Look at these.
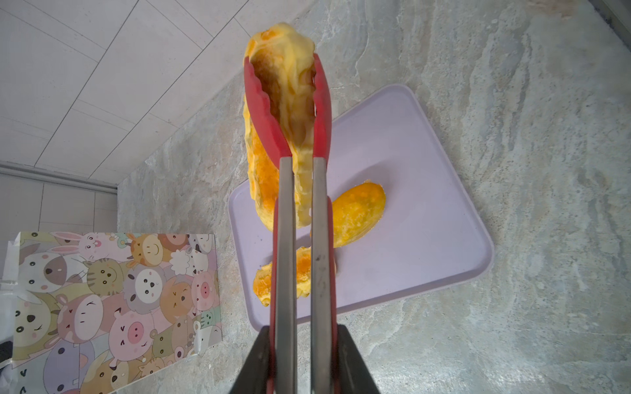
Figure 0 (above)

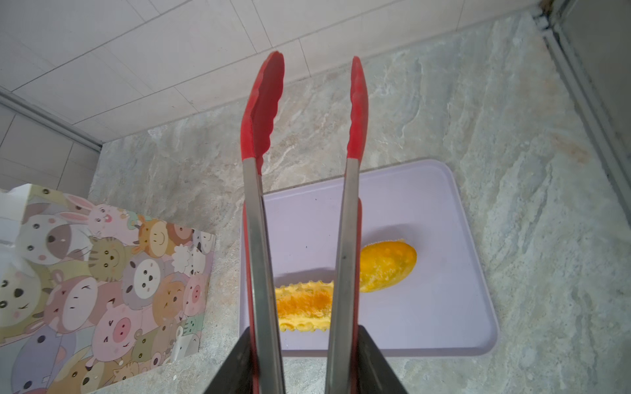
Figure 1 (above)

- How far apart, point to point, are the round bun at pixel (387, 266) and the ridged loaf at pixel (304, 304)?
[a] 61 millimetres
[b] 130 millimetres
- [b] 130 millimetres
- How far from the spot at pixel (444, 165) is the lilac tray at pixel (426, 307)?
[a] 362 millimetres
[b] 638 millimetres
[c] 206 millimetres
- [c] 206 millimetres
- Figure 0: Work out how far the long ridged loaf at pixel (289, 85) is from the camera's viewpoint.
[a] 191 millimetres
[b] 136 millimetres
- [b] 136 millimetres
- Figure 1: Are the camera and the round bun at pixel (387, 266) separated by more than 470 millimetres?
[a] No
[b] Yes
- [a] No
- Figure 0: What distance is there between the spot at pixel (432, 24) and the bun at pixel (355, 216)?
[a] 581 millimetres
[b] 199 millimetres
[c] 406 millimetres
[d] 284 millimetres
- [d] 284 millimetres
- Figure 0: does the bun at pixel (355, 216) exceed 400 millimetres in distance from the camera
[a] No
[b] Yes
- [a] No
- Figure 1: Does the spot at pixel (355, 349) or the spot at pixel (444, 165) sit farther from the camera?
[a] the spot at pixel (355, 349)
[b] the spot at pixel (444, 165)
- [b] the spot at pixel (444, 165)
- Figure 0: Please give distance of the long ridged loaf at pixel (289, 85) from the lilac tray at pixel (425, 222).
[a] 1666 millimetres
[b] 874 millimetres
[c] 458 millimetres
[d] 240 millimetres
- [d] 240 millimetres
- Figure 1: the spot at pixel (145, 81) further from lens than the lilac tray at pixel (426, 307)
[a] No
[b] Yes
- [b] Yes
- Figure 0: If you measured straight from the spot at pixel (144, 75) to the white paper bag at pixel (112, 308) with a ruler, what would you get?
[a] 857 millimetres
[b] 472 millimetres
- [b] 472 millimetres
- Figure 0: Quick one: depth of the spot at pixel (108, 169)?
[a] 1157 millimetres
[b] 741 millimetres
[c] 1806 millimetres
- [b] 741 millimetres
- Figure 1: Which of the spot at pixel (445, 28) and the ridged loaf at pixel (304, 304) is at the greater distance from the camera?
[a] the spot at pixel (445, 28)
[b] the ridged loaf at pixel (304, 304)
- [a] the spot at pixel (445, 28)
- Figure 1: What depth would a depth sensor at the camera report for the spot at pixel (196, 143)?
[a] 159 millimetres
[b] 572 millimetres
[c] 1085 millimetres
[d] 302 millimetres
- [b] 572 millimetres
